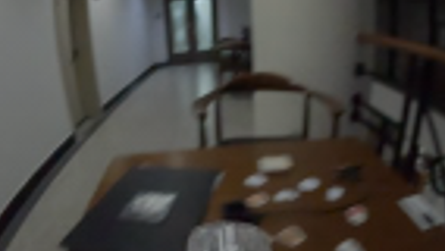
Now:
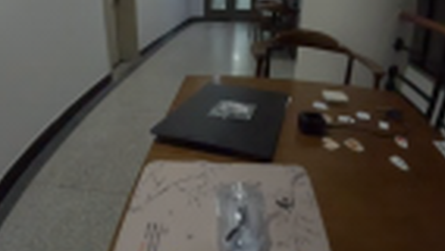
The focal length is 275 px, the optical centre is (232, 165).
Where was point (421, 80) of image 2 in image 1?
[389, 97]
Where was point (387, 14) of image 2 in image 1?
[342, 39]
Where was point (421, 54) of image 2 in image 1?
[387, 68]
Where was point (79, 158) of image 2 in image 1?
[46, 228]
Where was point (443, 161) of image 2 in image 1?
[411, 228]
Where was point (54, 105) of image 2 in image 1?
[18, 173]
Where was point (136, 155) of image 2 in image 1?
hidden
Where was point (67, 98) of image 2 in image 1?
[31, 165]
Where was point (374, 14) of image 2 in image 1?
[329, 42]
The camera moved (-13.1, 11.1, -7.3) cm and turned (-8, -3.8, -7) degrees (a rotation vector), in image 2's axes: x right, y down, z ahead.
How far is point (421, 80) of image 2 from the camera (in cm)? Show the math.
Match in image 1: (389, 97)
Lens distortion: too large to triangulate
Depth by eye ≈ 408.6 cm
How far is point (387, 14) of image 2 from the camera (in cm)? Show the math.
Match in image 1: (342, 39)
Lens distortion: too large to triangulate
Depth by eye ≈ 127.5 cm
